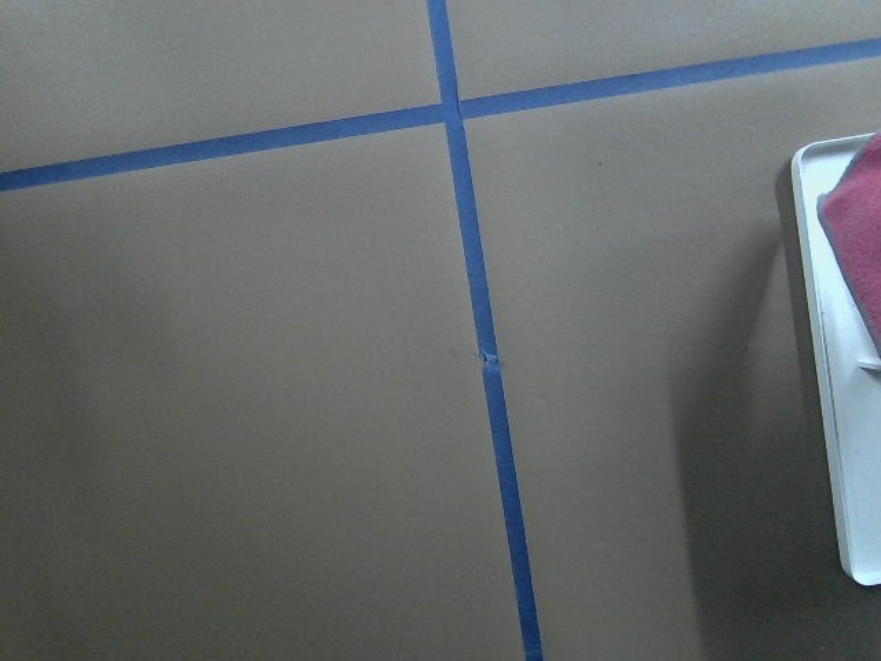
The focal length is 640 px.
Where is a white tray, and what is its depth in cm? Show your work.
Position in the image: (848, 365)
Edge pixels: (830, 141), (851, 575)
Span in pixels = sqrt((851 - 830)^2 + (575 - 141)^2) = 435 px
Physical span ≈ 23.6 cm
Depth = focal length * physical span / span in pixels = 640 * 23.6 / 435 = 34.7 cm
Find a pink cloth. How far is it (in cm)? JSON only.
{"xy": [851, 207], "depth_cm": 29.7}
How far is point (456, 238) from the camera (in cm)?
34.4
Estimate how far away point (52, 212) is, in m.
0.342
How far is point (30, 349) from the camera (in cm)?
34.6
